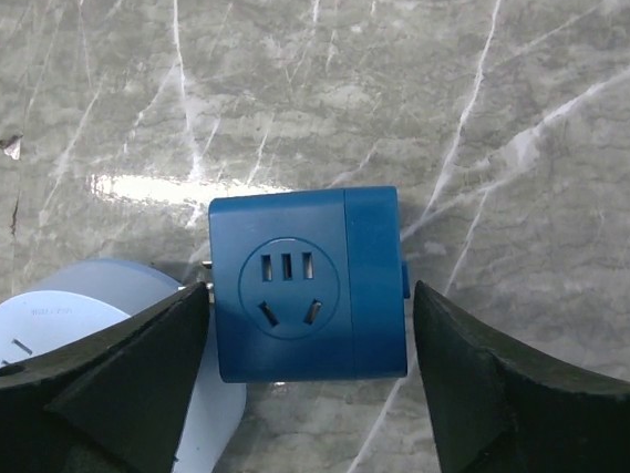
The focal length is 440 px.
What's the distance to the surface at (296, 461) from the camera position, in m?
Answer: The surface at (296, 461) is at a depth of 0.194 m.
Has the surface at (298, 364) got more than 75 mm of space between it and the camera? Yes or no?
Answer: yes
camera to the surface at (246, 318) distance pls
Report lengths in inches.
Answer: The surface at (246, 318) lies at roughly 5.3 in from the camera.
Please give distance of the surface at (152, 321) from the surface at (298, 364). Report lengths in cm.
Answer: The direct distance between the surface at (152, 321) and the surface at (298, 364) works out to 4.6 cm.
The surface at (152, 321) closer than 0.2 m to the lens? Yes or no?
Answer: yes
